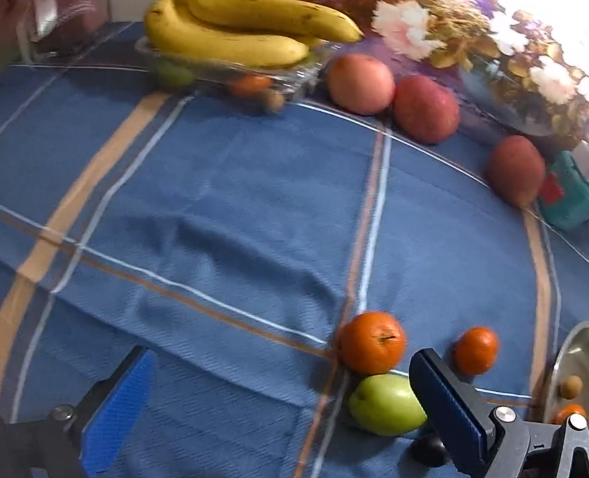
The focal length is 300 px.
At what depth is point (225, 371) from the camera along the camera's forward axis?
16.2 centimetres

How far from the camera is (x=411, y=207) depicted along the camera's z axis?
0.821 ft

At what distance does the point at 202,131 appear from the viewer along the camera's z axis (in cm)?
25.0

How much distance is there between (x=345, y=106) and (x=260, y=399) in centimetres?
28.3

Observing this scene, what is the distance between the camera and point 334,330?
187 mm

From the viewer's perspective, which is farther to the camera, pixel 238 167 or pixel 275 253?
pixel 238 167

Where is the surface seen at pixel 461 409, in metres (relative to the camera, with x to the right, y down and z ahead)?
(0.051, 0.050, 0.069)

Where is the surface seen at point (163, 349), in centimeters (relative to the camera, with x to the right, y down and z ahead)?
(-7.8, 6.5, 16.0)

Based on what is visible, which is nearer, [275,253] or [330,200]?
[275,253]

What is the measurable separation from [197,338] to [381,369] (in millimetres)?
111

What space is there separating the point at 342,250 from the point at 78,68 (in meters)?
0.41

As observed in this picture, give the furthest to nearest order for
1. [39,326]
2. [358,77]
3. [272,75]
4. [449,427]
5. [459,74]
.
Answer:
[459,74]
[358,77]
[272,75]
[39,326]
[449,427]

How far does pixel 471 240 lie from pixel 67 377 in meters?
0.34

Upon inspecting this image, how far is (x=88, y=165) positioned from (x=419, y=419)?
1.023 feet

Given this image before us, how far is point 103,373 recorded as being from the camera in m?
0.14

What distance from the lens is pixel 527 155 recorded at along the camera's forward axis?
0.25m

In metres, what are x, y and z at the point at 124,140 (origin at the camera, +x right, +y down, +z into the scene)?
(-0.152, -0.093, 0.233)

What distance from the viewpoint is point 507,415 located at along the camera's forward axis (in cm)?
6.1

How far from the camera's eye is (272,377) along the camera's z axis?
0.17 meters

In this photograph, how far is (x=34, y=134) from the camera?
0.723ft

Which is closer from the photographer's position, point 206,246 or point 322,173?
point 206,246

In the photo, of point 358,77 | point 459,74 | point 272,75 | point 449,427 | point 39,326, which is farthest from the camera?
point 459,74

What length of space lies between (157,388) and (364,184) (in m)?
0.22
